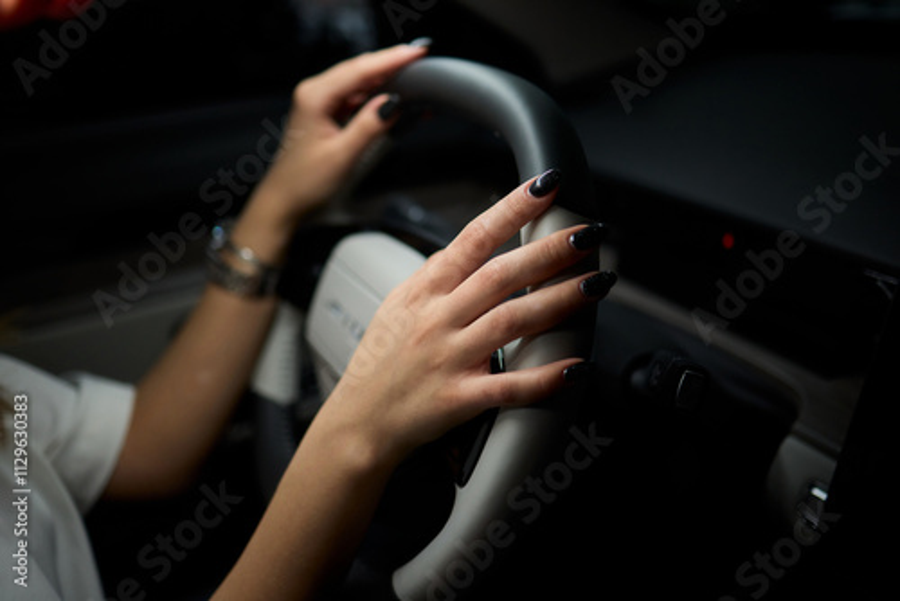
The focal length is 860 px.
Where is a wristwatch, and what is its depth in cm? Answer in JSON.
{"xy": [238, 265], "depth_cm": 61.0}
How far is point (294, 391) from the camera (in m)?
0.620
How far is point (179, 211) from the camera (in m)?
0.909
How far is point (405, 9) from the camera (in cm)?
74.5
